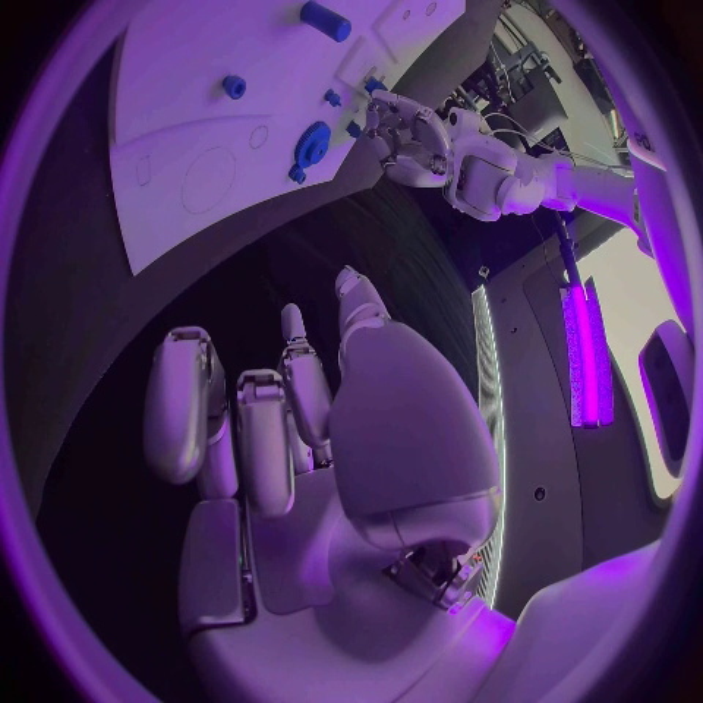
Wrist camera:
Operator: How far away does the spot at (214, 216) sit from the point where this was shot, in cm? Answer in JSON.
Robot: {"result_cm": 18}
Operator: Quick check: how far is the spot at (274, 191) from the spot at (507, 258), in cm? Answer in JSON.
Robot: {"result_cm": 351}
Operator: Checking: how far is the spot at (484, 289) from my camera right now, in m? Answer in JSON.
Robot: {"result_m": 2.57}
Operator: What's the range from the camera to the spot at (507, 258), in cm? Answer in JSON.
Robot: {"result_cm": 235}
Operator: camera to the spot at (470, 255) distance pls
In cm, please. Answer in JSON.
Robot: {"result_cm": 251}
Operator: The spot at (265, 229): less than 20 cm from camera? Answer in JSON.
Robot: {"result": false}
